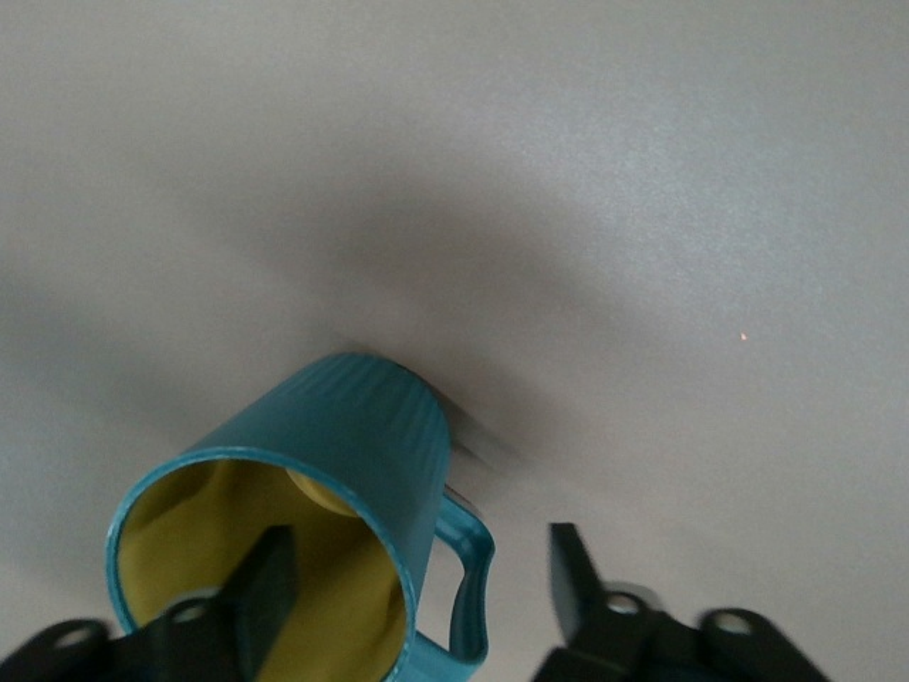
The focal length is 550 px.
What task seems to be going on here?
The gripper seems to be reaching for the mug or the yellow material in it, perhaps to pick it up.
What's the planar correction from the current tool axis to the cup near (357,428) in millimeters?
left by 18; up by 37
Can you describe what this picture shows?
A blue mug with something yellow inside it lies on its side on a plain grey surface, with two black gripper fingers at the bottom edge of the view.
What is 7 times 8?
It's 56.
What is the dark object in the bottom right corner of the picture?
It is one of the gripper's black fingers.
